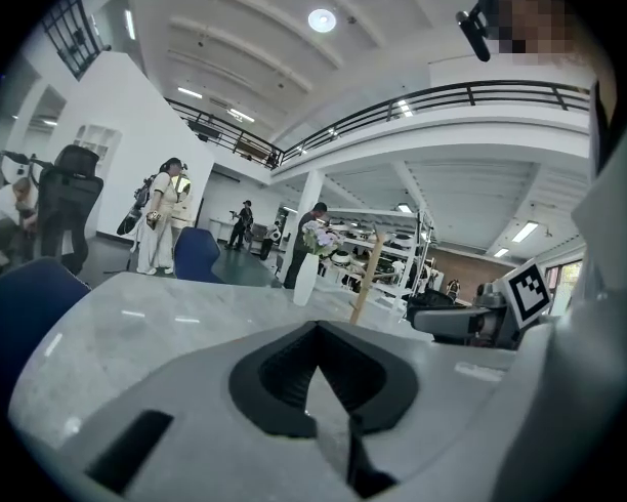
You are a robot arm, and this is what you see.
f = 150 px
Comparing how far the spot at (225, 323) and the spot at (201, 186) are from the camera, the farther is the spot at (201, 186).
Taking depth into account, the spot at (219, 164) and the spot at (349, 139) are 3.58 metres apart.
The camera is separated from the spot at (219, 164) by 3.58 metres.
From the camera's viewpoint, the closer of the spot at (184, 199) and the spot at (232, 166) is the spot at (184, 199).
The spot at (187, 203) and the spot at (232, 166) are 2.08 metres apart.
